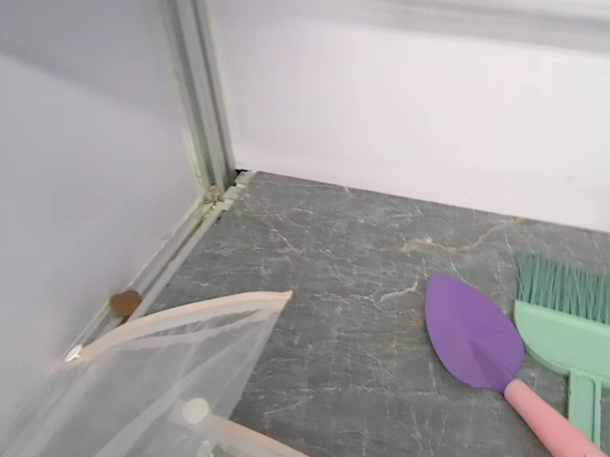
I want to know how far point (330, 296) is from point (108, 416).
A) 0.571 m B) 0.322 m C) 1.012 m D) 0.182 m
D
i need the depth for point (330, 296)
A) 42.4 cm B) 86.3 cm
A
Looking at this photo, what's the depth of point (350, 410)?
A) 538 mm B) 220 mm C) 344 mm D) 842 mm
C
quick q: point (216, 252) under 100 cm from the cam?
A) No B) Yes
B
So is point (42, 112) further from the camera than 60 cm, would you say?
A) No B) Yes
A
